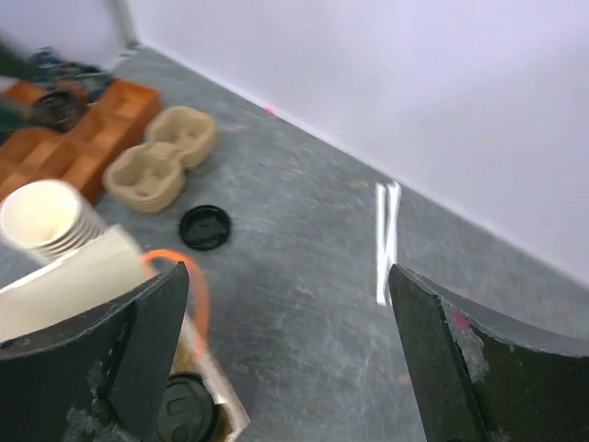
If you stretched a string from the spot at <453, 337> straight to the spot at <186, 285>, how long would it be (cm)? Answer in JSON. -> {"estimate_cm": 10.1}
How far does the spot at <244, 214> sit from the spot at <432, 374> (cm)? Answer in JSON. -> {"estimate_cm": 57.1}
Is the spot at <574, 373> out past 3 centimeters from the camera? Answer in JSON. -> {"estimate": true}
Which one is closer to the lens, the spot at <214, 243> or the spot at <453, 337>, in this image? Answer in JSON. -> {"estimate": "spot at <453, 337>"}
